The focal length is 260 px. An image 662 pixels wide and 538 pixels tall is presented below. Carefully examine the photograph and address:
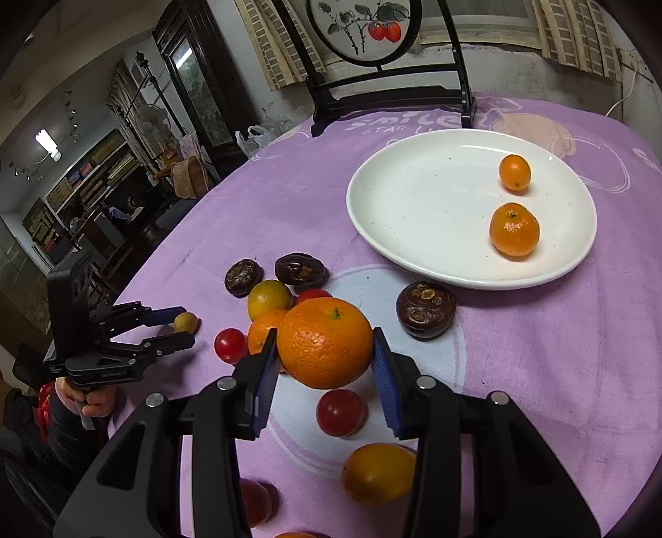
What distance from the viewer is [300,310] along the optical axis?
0.372 ft

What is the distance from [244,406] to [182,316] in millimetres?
217

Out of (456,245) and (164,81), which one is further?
(164,81)

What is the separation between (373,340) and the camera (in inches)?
4.32

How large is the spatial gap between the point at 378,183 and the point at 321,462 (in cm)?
27.2

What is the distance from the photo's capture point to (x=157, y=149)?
2465mm

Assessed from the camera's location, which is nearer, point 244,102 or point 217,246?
point 217,246

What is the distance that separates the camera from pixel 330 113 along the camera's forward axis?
540 millimetres

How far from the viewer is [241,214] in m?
0.376

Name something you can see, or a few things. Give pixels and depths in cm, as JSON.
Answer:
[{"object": "white oval plate", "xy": [396, 231], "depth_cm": 22.7}]

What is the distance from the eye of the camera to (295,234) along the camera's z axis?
0.294 metres

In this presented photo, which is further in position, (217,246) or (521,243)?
(217,246)

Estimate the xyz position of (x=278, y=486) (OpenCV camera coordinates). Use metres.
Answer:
(-0.033, 0.144, 0.122)

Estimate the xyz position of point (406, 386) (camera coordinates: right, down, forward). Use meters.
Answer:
(0.026, 0.039, 0.077)

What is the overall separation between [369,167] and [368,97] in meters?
0.329

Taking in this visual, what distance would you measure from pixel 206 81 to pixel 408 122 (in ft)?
4.826

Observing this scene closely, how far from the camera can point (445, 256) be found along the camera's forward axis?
0.628 feet

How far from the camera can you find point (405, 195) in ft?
0.855
